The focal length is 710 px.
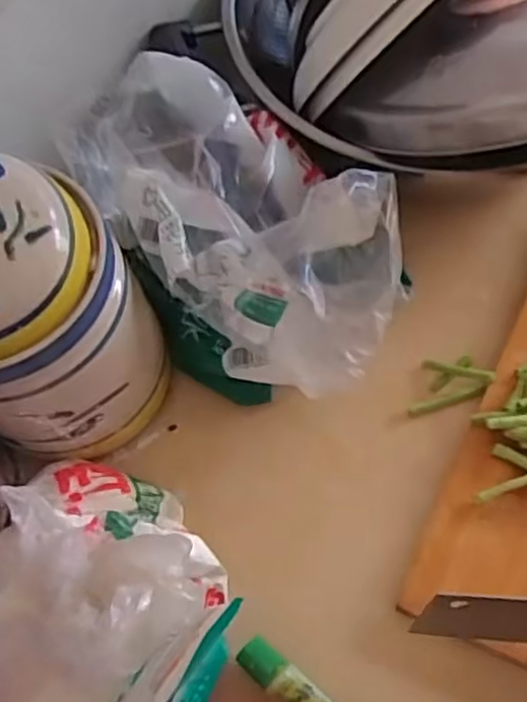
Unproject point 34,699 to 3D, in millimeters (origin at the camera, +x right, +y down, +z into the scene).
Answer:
(-114, 175, 346)

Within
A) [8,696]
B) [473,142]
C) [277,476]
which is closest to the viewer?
[8,696]

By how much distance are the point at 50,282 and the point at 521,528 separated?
11.84 inches

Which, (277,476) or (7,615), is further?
(277,476)

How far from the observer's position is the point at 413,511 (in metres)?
0.441

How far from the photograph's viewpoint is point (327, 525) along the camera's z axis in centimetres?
43.9

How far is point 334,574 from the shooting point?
42.1 centimetres

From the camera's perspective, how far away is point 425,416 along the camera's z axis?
471mm

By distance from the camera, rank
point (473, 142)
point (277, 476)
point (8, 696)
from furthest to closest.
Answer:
point (277, 476) > point (473, 142) > point (8, 696)

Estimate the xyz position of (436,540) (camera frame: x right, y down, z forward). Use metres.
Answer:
(0.105, 0.115, 0.407)

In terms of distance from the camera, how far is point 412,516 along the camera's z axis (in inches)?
17.30

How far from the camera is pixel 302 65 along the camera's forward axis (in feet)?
1.722

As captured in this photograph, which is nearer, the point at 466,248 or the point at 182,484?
the point at 182,484

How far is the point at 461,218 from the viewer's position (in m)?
0.515

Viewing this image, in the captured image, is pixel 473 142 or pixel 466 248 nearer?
pixel 473 142

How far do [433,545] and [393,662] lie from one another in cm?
7.4

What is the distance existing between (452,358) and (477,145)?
0.466 ft

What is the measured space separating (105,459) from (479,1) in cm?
37.9

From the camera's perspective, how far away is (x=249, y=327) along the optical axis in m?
0.420

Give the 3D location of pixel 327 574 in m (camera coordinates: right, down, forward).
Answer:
(0.040, 0.140, 0.422)

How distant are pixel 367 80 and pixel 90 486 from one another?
31.1cm

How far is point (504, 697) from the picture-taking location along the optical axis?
0.373 m

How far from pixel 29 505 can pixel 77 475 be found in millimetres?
46
